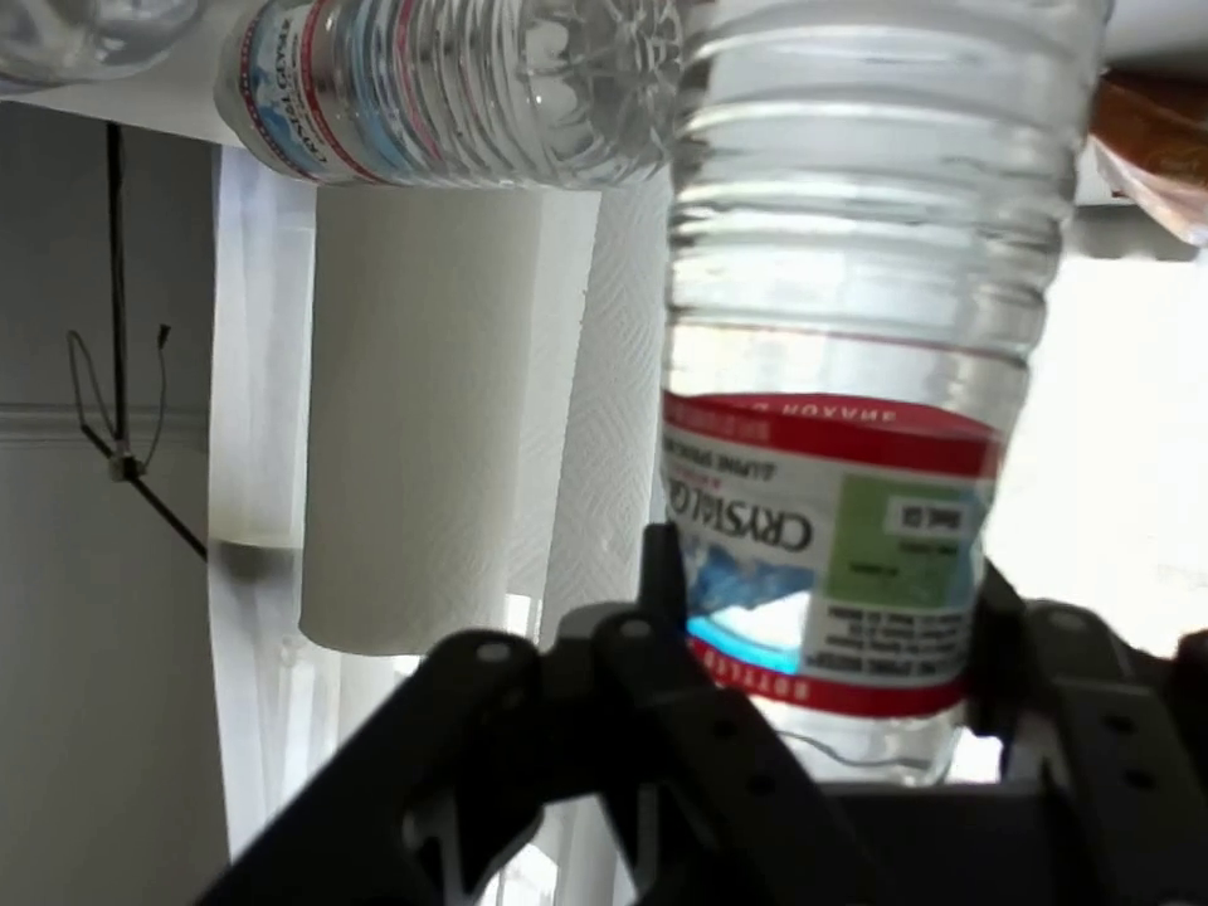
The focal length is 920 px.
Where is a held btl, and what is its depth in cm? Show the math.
Position in the image: (855, 302)
Edges: (666, 355), (1025, 396)
Span in pixels = sqrt((1025 - 666)^2 + (396 - 355)^2) = 361 px
True span: about 5.1 cm
Depth = focal length * true span / span in pixels = 920 * 5.1 / 361 = 13.0 cm
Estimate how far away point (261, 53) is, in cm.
28.0
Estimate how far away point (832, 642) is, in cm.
12.8
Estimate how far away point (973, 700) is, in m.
0.138
